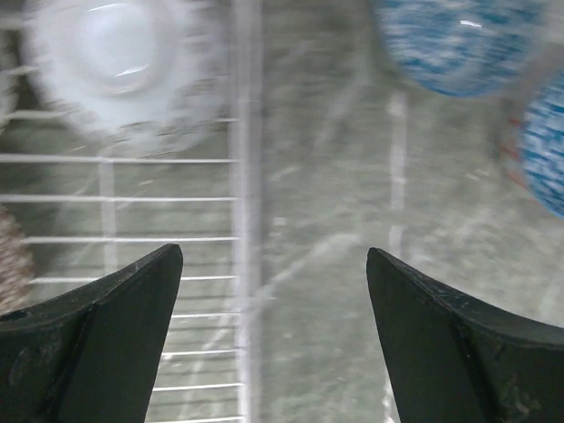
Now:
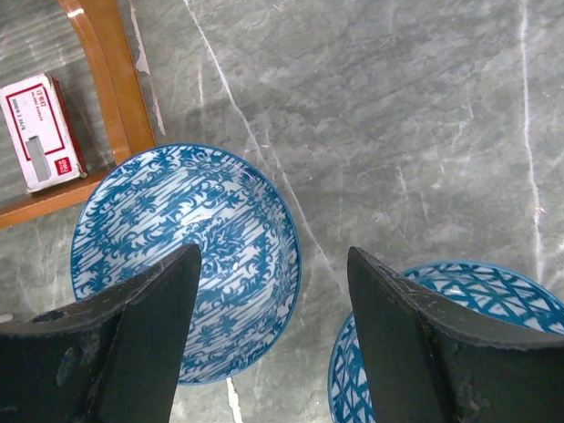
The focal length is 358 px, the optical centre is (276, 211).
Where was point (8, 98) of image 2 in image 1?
out of view
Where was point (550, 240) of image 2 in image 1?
out of view
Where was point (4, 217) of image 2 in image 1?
out of view
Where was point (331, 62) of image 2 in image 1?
out of view
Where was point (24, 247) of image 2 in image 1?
out of view
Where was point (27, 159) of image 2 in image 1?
out of view
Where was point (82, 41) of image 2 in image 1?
out of view
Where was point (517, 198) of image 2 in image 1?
out of view
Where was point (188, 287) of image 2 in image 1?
on the gripper
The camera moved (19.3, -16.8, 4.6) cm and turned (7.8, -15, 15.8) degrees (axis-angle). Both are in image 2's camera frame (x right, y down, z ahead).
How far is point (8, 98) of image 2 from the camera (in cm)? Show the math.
Same point in image 1: out of view, so can't triangulate
Estimated depth ≈ 22.4 cm
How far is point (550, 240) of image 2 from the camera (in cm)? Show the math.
Same point in image 1: out of view, so can't triangulate
Estimated depth ≈ 20.5 cm
